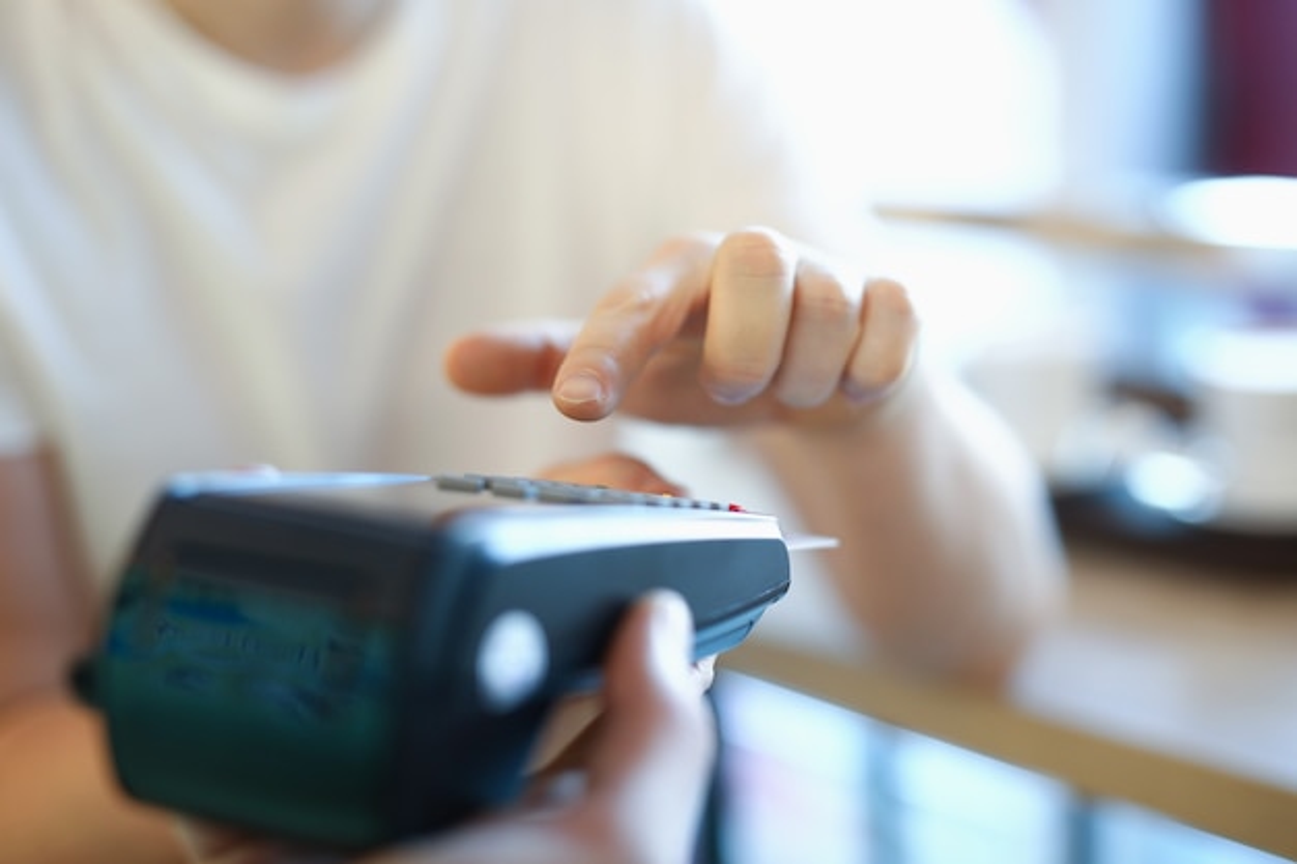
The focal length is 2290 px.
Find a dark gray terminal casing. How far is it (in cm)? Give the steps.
Pixel: (382, 643)
Edge pixels: (90, 699), (786, 556)
Size in the image = √((786 − 90)² + (699 − 556)²) = 711 px
Physical size ≈ 14.0 cm
Depth = focal length × physical size ÷ size in the image = 2290 × 14.0 ÷ 711 = 45.1 cm
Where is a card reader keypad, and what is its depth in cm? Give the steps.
Pixel: (566, 492)
Edge pixels: (434, 479), (740, 508)
Size in the image = √((740 − 434)² + (508 − 479)²) = 307 px
Physical size ≈ 7.0 cm
Depth = focal length × physical size ÷ size in the image = 2290 × 7.0 ÷ 307 = 52.2 cm
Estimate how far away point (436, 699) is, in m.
0.438
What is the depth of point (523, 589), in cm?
45.2
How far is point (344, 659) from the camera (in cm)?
44.0
